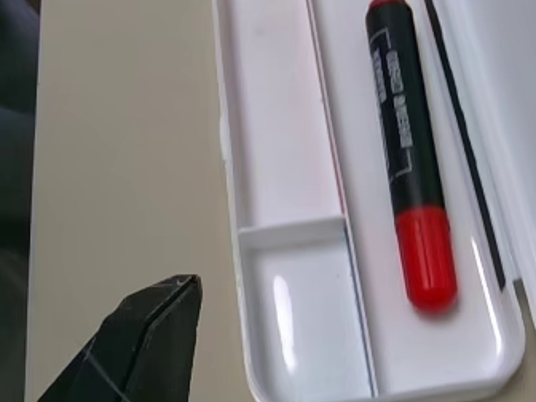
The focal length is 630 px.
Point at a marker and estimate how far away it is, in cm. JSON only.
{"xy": [412, 165], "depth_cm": 21.3}
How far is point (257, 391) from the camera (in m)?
0.194
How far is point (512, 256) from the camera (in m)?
0.203
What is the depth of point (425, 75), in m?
0.237
